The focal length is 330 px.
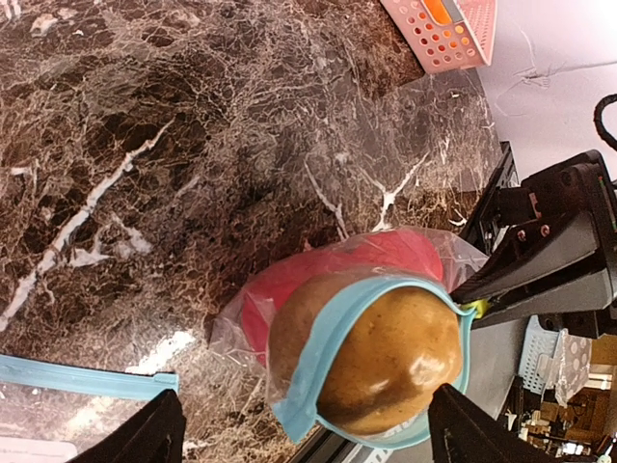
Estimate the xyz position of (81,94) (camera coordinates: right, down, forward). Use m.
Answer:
(-0.113, -0.071, 0.134)

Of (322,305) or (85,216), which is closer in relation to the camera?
(322,305)

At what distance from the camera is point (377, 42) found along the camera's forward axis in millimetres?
294

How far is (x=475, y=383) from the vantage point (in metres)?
0.44

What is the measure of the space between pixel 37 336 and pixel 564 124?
0.80 metres

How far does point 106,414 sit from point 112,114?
0.16 metres

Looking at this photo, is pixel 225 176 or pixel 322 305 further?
pixel 225 176

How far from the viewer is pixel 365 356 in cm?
10.1

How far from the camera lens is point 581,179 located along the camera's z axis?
0.12 metres

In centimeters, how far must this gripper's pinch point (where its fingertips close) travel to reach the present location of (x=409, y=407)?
3.8

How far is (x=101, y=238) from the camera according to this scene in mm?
144

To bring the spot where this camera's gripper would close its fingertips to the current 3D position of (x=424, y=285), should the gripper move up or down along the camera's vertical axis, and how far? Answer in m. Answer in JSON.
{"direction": "up", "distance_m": 0.036}

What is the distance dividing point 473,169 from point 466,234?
4.15 inches

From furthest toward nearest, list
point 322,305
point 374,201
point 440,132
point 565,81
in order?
point 565,81, point 440,132, point 374,201, point 322,305

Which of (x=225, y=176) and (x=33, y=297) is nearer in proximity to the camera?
(x=33, y=297)

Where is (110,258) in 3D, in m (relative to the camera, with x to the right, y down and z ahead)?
(-0.095, 0.013, 0.146)

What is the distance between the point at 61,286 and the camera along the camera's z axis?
0.13m

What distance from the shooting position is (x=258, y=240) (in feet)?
0.67

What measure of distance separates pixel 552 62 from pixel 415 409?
2.215 ft

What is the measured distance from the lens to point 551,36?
413 millimetres

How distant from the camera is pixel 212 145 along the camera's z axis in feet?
0.60

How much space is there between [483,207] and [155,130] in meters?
0.44

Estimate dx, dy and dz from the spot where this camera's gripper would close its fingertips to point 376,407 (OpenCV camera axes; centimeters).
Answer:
(2.4, 0.6, 0.8)

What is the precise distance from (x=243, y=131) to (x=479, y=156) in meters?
0.41

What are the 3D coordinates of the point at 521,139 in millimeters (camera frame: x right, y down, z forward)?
(469, -198, 575)

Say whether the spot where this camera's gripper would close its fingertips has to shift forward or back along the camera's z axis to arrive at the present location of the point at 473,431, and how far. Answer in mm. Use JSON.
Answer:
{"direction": "back", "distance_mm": 31}

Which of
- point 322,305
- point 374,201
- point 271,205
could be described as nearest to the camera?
point 322,305
